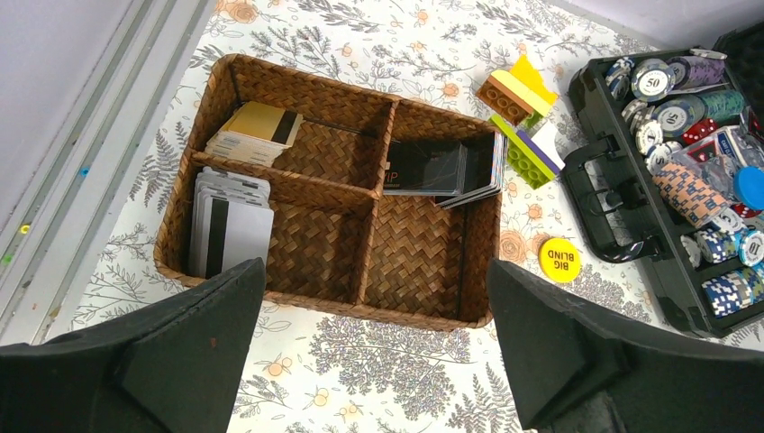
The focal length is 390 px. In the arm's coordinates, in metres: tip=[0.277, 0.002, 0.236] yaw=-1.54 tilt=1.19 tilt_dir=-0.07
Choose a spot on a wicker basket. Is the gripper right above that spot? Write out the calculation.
Wicker basket: at (417, 254)
Going straight down, the gripper lands at: (333, 305)
Error right in the image ≈ 0.091 m
Error up in the image ≈ 0.059 m
Image right, in the arm's axes = (cos(yaw), sin(yaw)) = (cos(-1.54), sin(-1.54)) = (0.031, -1.000)
Image up, in the arm's axes = (-sin(yaw), cos(yaw)) = (1.000, 0.031)
Move = error right × image right + error up × image up = 0.091 × (0.031, -1.000) + 0.059 × (1.000, 0.031) = (0.062, -0.089) m
Goal = tip + move = (0.277, 0.002) + (0.062, -0.089) = (0.339, -0.087) m
Length of the move = √(0.062² + (-0.089)²) = 0.108 m
Lined up (within 0.02 m)? 0.108 ≥ 0.02, so no
